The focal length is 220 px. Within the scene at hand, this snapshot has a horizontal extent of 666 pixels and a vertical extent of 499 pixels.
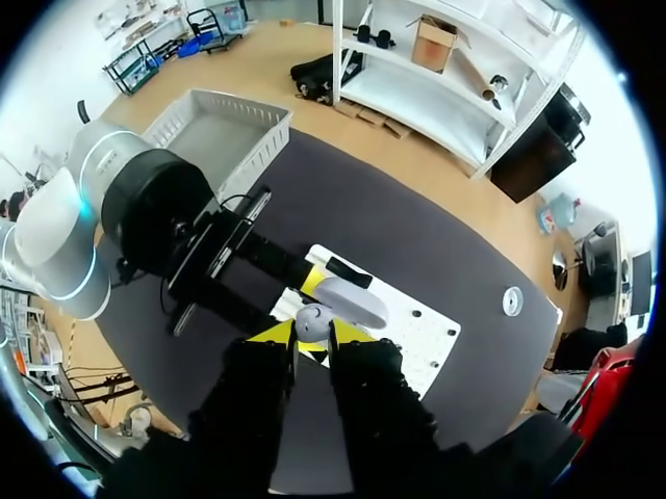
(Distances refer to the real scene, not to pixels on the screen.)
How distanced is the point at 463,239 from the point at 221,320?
45.2 cm

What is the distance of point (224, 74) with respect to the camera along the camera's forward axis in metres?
1.613

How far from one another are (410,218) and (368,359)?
0.329 meters

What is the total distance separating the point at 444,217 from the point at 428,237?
0.058 m

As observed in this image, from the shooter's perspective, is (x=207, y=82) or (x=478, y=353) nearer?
(x=478, y=353)

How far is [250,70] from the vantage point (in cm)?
160.0

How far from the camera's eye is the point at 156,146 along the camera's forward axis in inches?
15.47

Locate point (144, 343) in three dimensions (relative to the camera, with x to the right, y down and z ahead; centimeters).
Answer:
(-34.9, 20.0, 29.6)

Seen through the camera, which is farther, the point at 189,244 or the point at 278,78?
the point at 278,78

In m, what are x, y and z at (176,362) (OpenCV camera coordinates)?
(-0.260, 0.217, 0.291)

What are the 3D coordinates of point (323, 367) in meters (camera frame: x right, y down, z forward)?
(0.004, 0.191, 0.299)

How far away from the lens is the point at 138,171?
8.1 cm

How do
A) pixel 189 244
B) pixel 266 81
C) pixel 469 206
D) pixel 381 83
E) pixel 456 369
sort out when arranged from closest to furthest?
pixel 189 244, pixel 456 369, pixel 469 206, pixel 381 83, pixel 266 81

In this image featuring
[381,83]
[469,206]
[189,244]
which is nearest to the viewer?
[189,244]

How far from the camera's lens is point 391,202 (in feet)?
1.218

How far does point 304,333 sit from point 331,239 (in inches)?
10.02

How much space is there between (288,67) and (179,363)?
2.290 meters

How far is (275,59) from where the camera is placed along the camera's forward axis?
1.636 metres

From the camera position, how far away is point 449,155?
1.278m

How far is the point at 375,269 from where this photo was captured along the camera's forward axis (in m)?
0.340

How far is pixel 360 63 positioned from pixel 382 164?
3.185ft

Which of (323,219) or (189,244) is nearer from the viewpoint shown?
(189,244)

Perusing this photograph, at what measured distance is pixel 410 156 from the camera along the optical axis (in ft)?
4.180
